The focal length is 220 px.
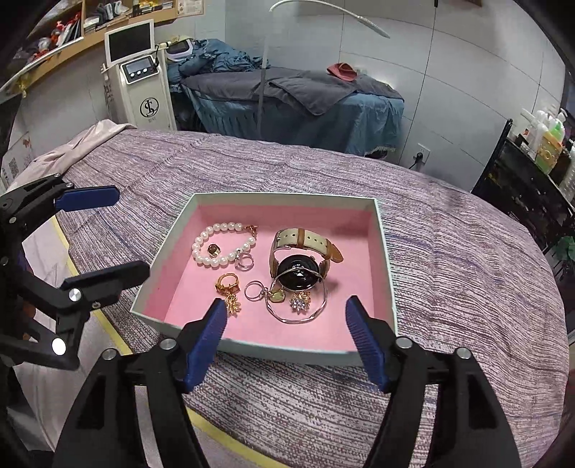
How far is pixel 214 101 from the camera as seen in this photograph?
109.3 centimetres

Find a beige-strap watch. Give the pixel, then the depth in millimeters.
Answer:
(298, 259), 211 millimeters

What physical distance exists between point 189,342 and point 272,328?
11.3 cm

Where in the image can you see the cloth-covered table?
[467,274]

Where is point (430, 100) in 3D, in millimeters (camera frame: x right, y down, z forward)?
(750, -740, 793)

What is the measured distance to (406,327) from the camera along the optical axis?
0.534 ft

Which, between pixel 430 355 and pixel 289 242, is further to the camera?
pixel 289 242

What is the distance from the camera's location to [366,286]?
0.642ft

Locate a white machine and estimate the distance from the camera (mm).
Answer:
(140, 86), 864 mm

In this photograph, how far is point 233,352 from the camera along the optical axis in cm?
15.7

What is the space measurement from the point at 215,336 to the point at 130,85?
1.508 metres

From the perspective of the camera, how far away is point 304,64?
1.252 m

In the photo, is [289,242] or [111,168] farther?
[111,168]

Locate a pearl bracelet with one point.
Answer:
(219, 245)

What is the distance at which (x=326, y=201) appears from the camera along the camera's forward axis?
0.216 metres

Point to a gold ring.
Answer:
(227, 282)

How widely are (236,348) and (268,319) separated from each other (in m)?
0.049

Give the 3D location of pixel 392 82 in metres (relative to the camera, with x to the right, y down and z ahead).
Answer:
(0.593, -0.899, 0.897)

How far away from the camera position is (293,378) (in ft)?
0.485

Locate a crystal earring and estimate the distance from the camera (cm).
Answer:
[300,301], 18.7 cm

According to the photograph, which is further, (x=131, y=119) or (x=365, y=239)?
(x=131, y=119)

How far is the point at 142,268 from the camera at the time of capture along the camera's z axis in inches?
4.05

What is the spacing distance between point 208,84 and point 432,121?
1349 millimetres
